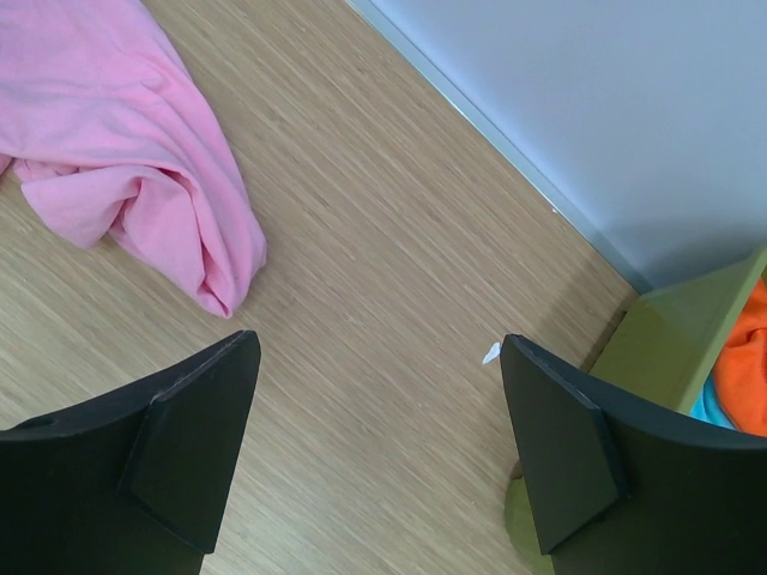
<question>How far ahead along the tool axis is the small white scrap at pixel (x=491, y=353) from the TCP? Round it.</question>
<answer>The approach depth from the fingertips to the small white scrap at pixel (x=491, y=353) is about 17 cm.</answer>
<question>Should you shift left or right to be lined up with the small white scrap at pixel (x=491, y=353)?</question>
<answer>Horizontally, the small white scrap at pixel (x=491, y=353) is offset from the gripper to the right.</answer>
